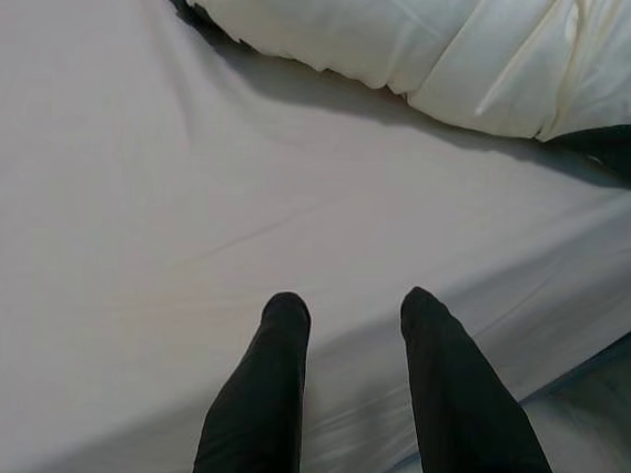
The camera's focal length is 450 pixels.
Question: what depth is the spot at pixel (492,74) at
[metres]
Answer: Close to 0.224 metres.

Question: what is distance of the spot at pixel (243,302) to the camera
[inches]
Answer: 8.2 inches from the camera.

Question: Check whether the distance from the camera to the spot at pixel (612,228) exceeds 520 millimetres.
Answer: No

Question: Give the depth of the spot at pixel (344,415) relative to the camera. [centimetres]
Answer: Around 22.7 centimetres.

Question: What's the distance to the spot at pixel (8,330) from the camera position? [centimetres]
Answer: It's 20.7 centimetres away.

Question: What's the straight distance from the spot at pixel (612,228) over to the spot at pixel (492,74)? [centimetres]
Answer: About 10.6 centimetres.

